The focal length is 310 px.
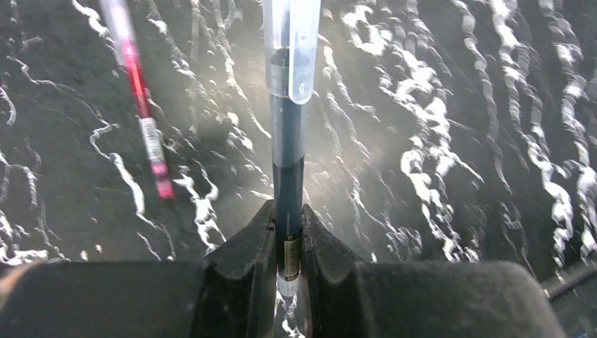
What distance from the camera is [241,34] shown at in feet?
0.76

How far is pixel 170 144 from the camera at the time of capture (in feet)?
0.76

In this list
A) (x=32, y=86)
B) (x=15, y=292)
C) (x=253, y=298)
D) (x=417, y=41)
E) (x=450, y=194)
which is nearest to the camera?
(x=15, y=292)

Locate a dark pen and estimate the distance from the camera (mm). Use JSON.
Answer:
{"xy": [288, 162], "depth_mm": 89}

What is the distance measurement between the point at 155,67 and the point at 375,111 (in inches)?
7.03

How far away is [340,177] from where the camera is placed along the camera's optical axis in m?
0.27

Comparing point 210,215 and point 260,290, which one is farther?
point 210,215

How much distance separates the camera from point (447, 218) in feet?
0.98

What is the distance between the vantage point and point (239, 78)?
235 millimetres

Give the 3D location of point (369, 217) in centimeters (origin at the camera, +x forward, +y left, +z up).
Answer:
(27.9, -7.0, -4.1)

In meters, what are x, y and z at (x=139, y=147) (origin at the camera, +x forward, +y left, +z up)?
(0.226, 0.114, 0.018)

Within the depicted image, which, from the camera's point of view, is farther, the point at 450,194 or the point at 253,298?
the point at 450,194

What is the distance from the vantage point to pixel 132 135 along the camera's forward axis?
0.734 ft

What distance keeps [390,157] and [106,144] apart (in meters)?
0.23

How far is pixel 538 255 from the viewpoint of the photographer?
0.33 m

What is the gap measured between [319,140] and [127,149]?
149 millimetres

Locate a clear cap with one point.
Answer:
(291,49)

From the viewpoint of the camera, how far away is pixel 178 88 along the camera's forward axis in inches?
8.90

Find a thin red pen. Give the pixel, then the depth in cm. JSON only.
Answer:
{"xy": [143, 113], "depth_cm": 22.2}

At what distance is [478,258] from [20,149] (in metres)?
0.41
